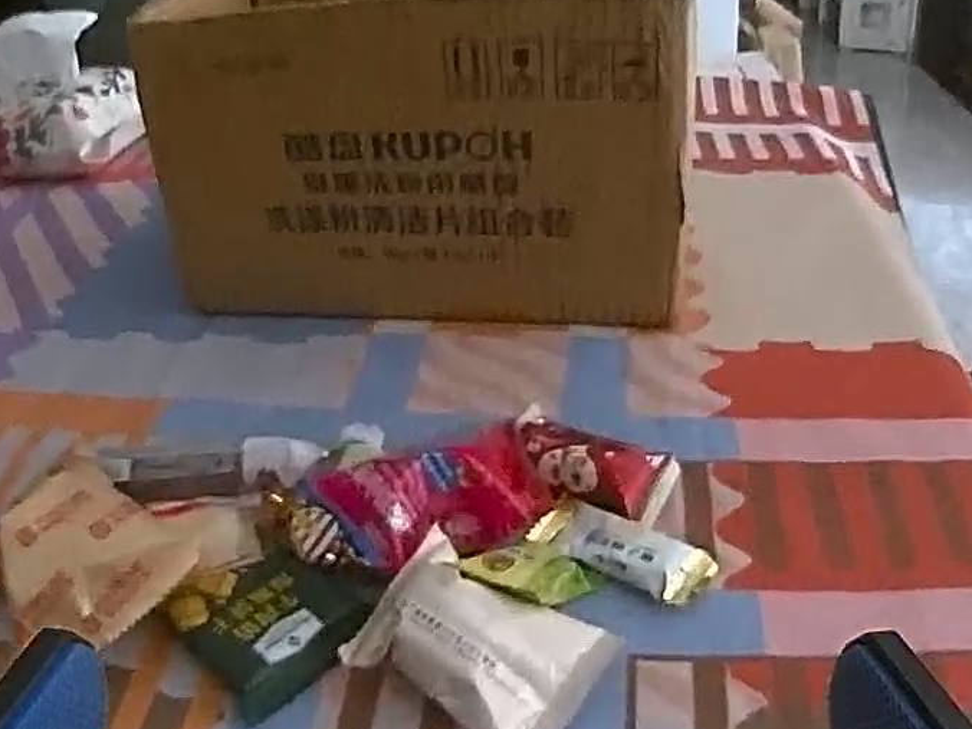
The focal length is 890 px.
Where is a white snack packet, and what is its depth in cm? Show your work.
Position in the image: (514, 670)
Endpoints: (388, 587), (574, 715)
Size in pixels = √((574 − 388)² + (715 − 587)²) = 226 px
Actual size ≈ 6.3 cm
Depth = focal length × actual size ÷ size in pixels = 890 × 6.3 ÷ 226 = 24.8 cm
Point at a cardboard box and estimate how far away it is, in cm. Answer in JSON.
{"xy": [394, 124], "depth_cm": 34.2}
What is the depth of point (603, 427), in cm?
33.6
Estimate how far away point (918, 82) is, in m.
2.940
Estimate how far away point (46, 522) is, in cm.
25.3
